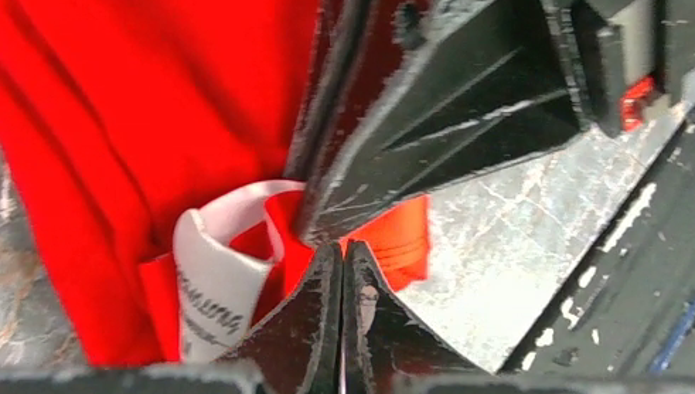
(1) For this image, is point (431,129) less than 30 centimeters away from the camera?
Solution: Yes
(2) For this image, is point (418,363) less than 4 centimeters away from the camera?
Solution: No
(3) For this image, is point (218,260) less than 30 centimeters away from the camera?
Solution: Yes
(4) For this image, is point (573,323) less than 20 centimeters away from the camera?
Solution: No
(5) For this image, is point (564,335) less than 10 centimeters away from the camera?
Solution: No
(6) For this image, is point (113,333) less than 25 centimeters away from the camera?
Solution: Yes
